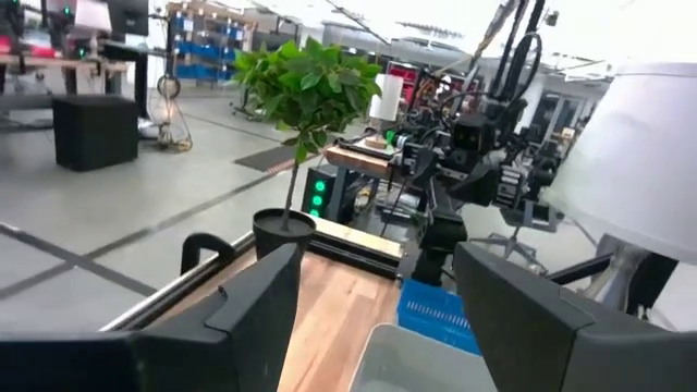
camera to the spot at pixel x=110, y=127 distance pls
The depth is 305 centimeters.
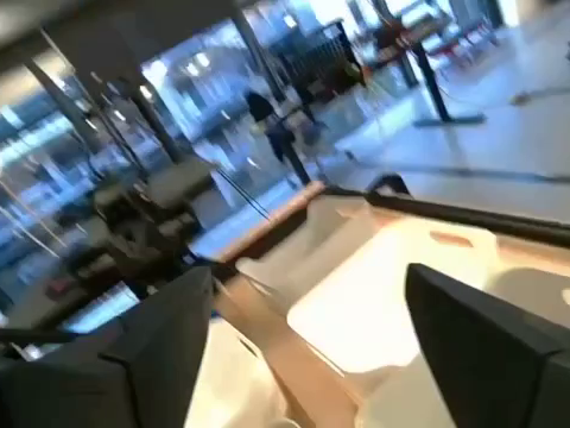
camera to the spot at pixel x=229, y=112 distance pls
The depth is 367 centimeters.
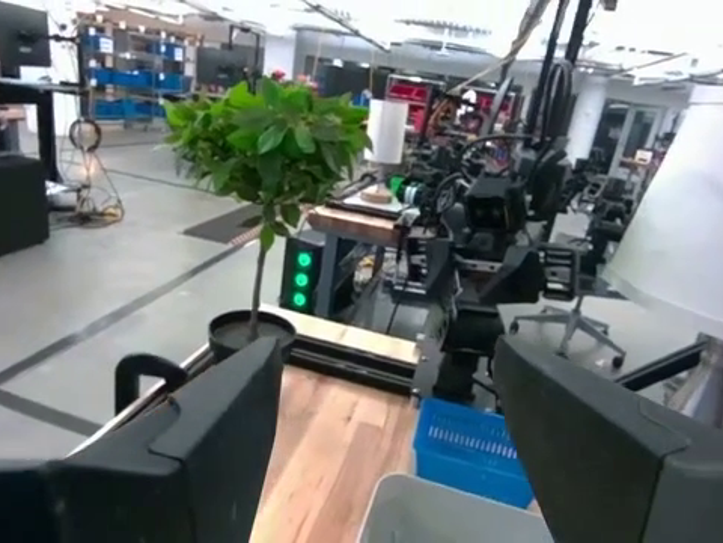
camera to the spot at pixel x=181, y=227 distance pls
The depth is 413 centimeters.
